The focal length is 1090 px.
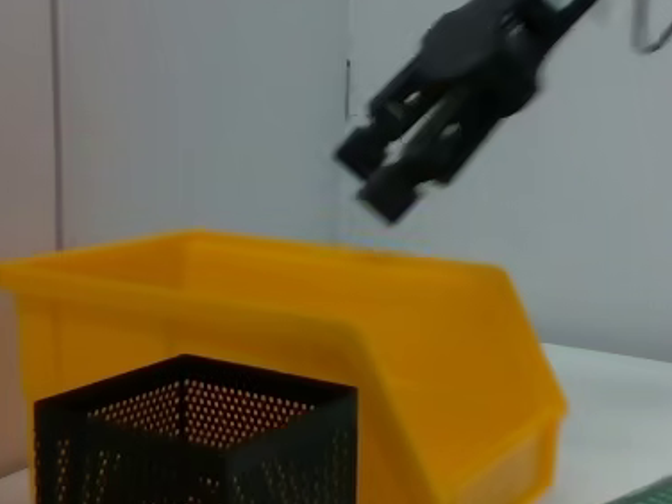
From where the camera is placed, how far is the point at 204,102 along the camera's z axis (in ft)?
2.301

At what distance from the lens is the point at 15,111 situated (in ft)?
1.758

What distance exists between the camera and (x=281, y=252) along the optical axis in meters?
0.547

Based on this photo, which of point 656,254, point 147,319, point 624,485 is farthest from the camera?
point 656,254

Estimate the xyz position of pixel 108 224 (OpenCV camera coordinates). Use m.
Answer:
(-0.129, -0.016, 0.615)

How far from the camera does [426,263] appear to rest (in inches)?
20.02

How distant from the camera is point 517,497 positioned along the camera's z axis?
1.466 feet

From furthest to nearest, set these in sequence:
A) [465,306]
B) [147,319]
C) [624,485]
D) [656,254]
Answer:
[656,254] > [624,485] > [465,306] > [147,319]

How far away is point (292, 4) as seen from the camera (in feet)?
2.656

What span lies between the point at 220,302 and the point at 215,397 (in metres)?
0.050

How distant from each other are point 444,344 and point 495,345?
25 millimetres

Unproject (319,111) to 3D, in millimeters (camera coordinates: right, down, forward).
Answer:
(-14, -112, 873)

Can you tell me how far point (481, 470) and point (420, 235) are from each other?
52.1 centimetres

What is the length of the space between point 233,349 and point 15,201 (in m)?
0.191

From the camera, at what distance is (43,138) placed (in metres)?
0.558

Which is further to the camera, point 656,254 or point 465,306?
point 656,254

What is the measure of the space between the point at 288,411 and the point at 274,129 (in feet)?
1.558

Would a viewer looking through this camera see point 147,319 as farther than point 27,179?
No

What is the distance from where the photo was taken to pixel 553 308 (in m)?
0.875

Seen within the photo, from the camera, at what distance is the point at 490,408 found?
19.30 inches

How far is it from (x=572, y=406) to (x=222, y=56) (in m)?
0.321

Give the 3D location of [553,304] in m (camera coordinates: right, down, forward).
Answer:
(0.173, 0.042, 0.875)

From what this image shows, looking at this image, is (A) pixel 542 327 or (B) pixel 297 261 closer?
(B) pixel 297 261
